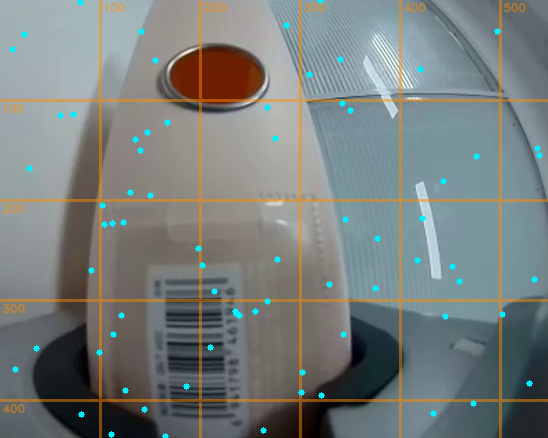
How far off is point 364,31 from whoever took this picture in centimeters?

~92.3 cm

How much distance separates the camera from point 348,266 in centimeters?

~73.8 cm

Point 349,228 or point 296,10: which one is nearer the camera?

Point 349,228

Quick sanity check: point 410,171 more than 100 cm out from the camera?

No

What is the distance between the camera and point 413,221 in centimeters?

~76.5 cm

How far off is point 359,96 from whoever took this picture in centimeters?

~83.9 cm

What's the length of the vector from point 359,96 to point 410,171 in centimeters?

~38.5 cm

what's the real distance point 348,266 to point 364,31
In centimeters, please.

~125.1 cm

